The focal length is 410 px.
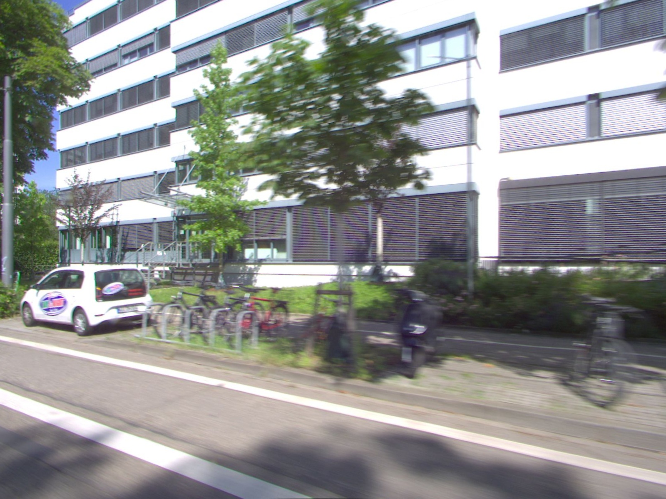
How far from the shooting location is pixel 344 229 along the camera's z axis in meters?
18.3

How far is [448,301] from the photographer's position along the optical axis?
34.1ft

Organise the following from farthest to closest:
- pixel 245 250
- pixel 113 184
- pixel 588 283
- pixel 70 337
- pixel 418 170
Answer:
pixel 113 184
pixel 245 250
pixel 418 170
pixel 588 283
pixel 70 337

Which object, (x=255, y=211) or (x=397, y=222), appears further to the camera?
(x=255, y=211)

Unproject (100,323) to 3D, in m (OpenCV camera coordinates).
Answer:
(-5.89, 1.81, 10.14)

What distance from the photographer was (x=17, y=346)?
23.7 feet

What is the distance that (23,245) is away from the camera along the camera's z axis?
28.9m

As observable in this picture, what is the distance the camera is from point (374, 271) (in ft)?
56.7

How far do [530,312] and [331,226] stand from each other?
36.3ft

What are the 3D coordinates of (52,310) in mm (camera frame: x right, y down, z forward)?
(-6499, 1367, 9232)

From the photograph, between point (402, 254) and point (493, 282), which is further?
point (402, 254)

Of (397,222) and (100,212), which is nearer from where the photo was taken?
(397,222)

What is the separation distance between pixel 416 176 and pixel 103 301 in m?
11.9

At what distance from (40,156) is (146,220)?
1047 cm

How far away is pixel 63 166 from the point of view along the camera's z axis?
3314cm

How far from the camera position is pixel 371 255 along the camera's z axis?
57.3 ft

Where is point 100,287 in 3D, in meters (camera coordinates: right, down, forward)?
(-5.33, 0.85, 9.18)

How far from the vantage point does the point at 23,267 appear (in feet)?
116

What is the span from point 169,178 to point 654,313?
2570cm

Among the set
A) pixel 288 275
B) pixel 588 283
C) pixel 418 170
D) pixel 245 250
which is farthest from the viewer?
pixel 245 250

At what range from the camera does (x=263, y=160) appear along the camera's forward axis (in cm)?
633

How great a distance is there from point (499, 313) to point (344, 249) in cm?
933

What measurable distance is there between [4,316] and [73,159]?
25532 millimetres
